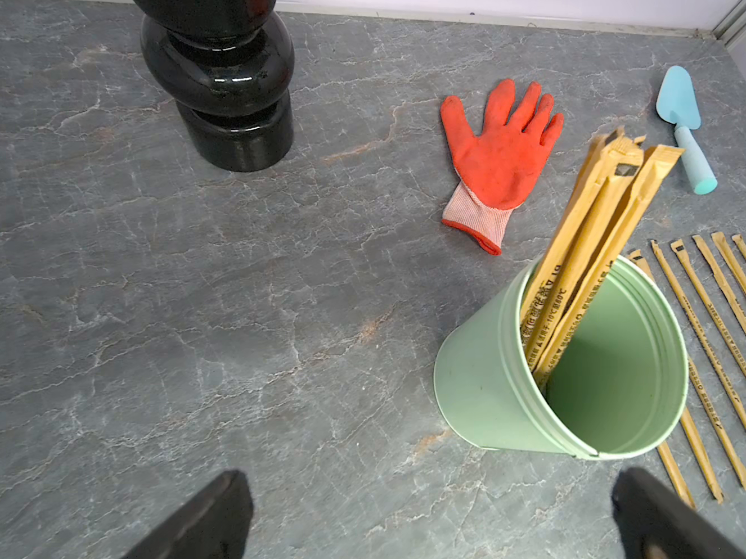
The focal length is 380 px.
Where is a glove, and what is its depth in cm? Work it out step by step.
Pixel: (500, 158)
Edges: (446, 135), (537, 179)
Size in pixels = √((537 - 446)² + (179 - 135)²) = 101 px
Physical size ≈ 11.0 cm
Distance = focal length × physical size / size in pixels = 380 × 11.0 / 101 = 41.4 cm
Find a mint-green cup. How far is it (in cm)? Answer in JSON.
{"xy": [493, 411], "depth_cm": 22.3}
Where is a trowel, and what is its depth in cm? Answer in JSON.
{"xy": [677, 104], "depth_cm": 53.0}
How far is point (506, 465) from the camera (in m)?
0.318
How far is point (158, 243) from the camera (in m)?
0.313
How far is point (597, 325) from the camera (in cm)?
26.5
